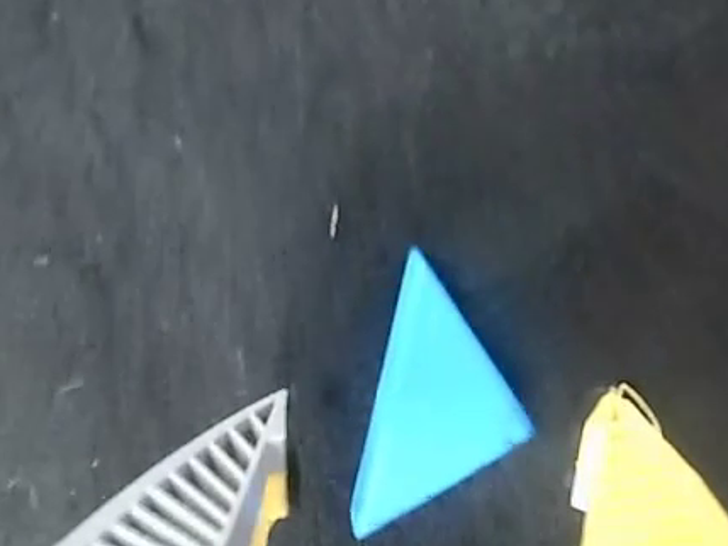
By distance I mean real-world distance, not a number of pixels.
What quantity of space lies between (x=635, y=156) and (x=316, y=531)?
0.079 meters

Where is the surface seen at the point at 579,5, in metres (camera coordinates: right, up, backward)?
(0.029, 0.036, -0.108)

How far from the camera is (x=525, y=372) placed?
0.123 meters

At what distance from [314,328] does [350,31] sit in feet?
0.146

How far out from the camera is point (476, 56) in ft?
0.362

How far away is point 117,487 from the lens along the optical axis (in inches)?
5.08

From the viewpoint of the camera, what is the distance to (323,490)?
129 millimetres

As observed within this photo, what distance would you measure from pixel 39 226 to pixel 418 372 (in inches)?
2.45

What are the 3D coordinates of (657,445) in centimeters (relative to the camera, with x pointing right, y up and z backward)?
(4.2, -2.4, -11.1)

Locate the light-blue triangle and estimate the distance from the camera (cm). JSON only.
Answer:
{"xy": [433, 394], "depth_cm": 12.0}

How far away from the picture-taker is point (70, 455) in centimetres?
12.7

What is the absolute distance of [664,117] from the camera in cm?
11.2

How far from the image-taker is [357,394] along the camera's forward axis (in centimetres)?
12.4

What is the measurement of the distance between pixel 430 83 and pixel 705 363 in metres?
0.061

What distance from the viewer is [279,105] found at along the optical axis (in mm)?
112
